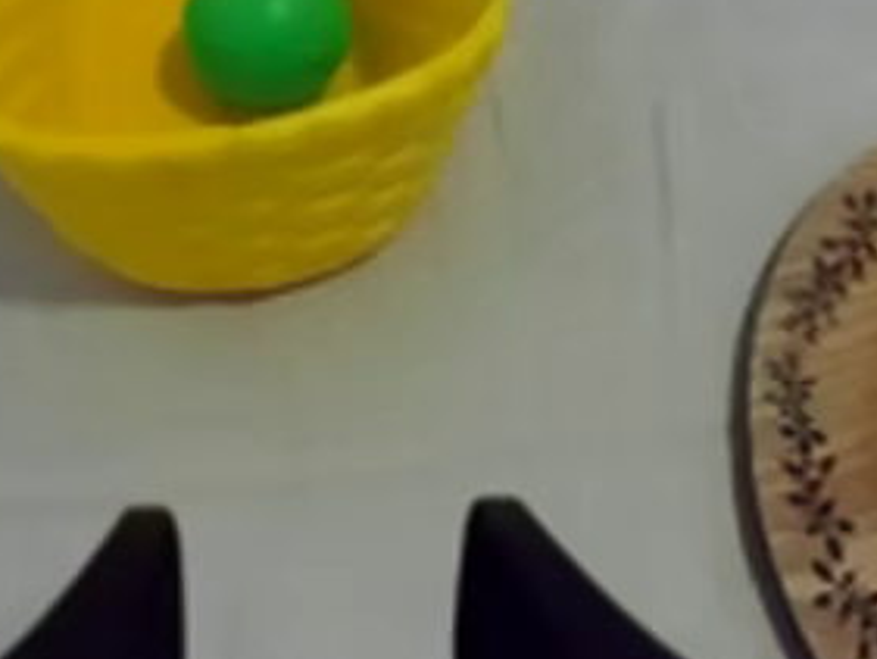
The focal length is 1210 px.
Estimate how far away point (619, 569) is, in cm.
41.4
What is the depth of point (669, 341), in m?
0.458
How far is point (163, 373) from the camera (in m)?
0.469
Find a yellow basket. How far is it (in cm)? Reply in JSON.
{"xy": [195, 217], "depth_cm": 41.0}
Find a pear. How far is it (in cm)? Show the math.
Pixel: (266, 23)
Endpoints: (185, 31), (351, 31)
Size in pixels = 351 - 185 = 166 px
True size ~ 6.6 cm
Distance from the camera = focal length * true size / size in pixels = 1210 * 6.6 / 166 = 48.1 cm
